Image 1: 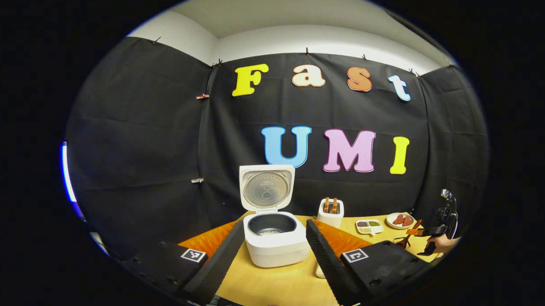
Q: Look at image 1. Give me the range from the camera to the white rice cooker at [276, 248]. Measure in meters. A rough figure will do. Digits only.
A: 0.32
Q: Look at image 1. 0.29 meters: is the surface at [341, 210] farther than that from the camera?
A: Yes
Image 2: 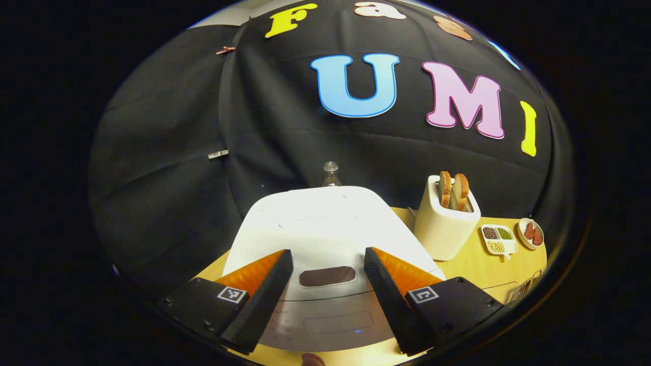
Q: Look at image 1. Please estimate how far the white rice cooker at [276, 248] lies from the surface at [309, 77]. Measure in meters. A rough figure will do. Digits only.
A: 1.09
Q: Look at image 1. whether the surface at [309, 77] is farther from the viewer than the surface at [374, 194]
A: Yes
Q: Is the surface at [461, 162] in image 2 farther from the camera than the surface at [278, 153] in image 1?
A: No
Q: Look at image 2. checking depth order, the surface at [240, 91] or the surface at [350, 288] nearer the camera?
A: surface at [350, 288]
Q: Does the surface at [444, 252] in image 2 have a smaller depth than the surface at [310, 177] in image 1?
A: Yes
